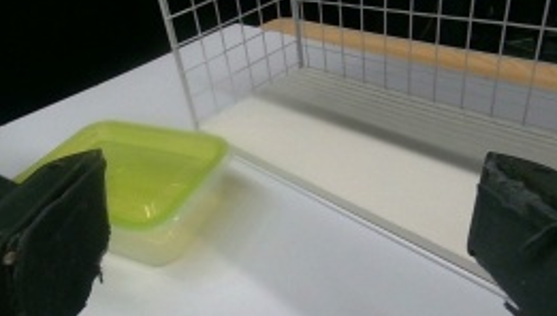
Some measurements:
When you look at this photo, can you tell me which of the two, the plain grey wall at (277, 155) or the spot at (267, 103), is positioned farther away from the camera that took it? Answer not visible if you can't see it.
not visible
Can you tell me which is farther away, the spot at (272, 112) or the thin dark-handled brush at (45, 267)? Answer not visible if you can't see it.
not visible
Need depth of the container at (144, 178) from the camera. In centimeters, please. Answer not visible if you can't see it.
37.7
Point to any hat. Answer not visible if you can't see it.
not visible
